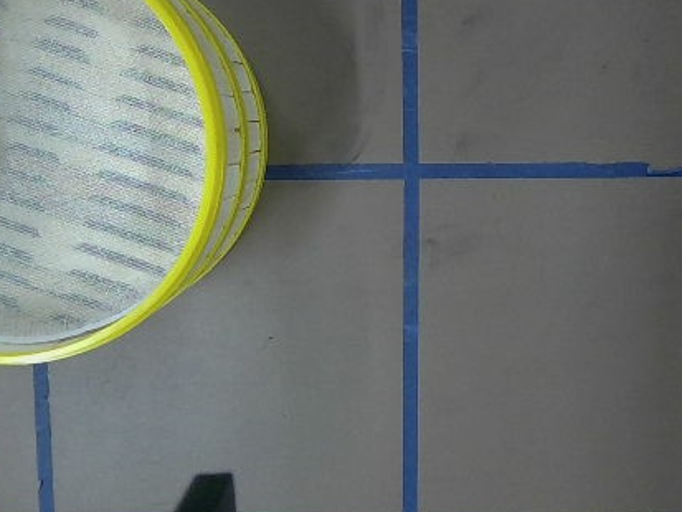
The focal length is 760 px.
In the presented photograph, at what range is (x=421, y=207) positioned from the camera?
1.604 ft

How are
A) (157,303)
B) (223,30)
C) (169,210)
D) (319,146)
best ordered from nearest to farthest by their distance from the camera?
1. (157,303)
2. (169,210)
3. (223,30)
4. (319,146)

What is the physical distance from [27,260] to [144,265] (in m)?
0.062

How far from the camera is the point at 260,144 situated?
1.529 feet

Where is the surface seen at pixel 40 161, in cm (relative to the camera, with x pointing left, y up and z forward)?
(15.7, 5.0, 41.4)

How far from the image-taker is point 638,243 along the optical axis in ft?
1.579

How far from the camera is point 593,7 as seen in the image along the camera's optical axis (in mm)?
458

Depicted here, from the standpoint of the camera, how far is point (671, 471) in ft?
1.659

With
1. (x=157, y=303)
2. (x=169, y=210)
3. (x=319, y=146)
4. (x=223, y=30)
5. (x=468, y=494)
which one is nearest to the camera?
(x=157, y=303)

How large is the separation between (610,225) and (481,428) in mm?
159

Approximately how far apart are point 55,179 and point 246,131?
0.336 ft

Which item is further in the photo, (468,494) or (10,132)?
(468,494)

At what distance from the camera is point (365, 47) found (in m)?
0.474

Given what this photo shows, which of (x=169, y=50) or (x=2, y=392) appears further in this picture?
(x=2, y=392)

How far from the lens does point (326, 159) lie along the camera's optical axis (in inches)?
19.25

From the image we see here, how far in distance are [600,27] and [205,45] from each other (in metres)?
0.245

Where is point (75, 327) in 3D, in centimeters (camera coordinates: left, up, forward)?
(13.8, -3.7, 41.8)

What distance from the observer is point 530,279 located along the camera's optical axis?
0.491m

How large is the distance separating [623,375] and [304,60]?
0.293 meters

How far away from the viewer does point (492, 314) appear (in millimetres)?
497

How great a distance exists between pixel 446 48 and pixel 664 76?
0.140 m

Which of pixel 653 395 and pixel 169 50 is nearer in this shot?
pixel 169 50

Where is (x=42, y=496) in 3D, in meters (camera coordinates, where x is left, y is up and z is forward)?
(0.199, -0.160, 0.544)
